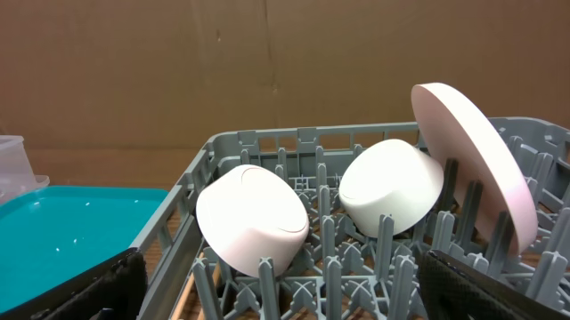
Depth-wise, along the approach, the small white cup seen at [390, 187] lies in front of the fingers by 174 mm.
The sideways correction needed to align the end effector with the small white cup seen at [390, 187] is 104 mm to the right.
